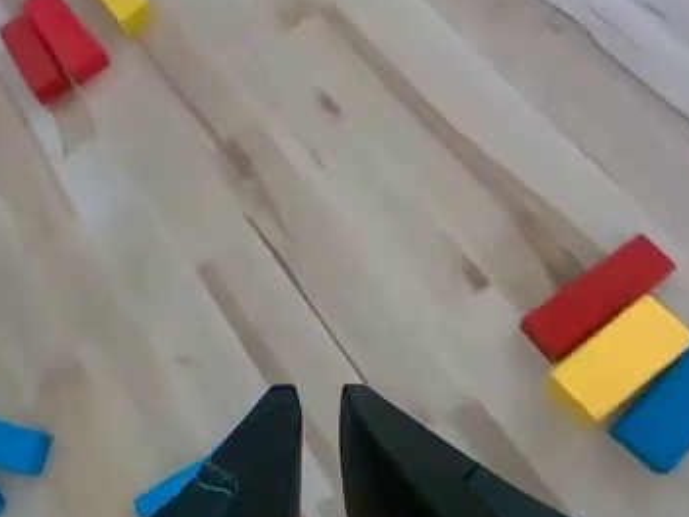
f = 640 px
how wide the yellow block located at (x=641, y=341) is?
[A] 5.6 centimeters [B] 3.0 centimeters
B
How long is the yellow block located at (x=641, y=341) in reality?
[A] 6.3 centimeters [B] 3.4 centimeters [C] 1.8 centimeters [D] 11.8 centimeters
A
Find the depth of the yellow block located at (x=641, y=341).
[A] 17.7 centimeters [B] 29.0 centimeters
B
What's the distance from my viewpoint to the red block located at (x=633, y=271)?
[A] 19.0 centimeters [B] 52.9 centimeters [C] 31.7 centimeters
C
